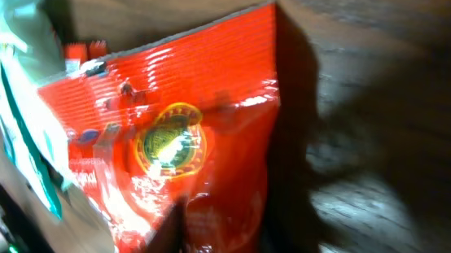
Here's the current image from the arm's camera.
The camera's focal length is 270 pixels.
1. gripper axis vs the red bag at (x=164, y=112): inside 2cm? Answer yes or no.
no
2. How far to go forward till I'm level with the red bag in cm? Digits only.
1.6
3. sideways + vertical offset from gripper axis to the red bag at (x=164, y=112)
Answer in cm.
left: 1.7; up: 3.7
